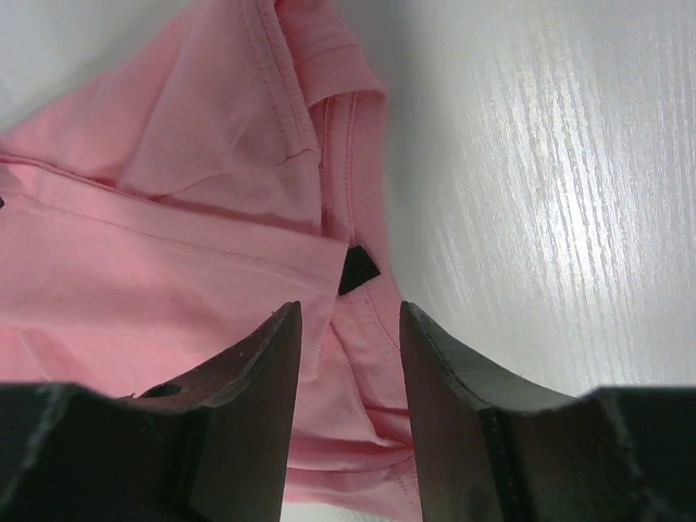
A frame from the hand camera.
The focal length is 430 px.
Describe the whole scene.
A crumpled pink fabric item with stitched seams lies on a pale, smooth surface, with a small black patch or tag showing near its middle. Two dark gripper fingers reach in from the bottom of the view. Light reflects off the surface on the right, leaving a faint streaky pattern.
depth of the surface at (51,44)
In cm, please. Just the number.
18
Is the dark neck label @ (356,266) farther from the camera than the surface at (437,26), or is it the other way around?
dark neck label @ (356,266)
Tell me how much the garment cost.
Can't tell from the photo.
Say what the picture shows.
A robot gripper's two black fingers are positioned over a folded, rumpled piece of pink cloth on a light grey surface.
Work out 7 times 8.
56
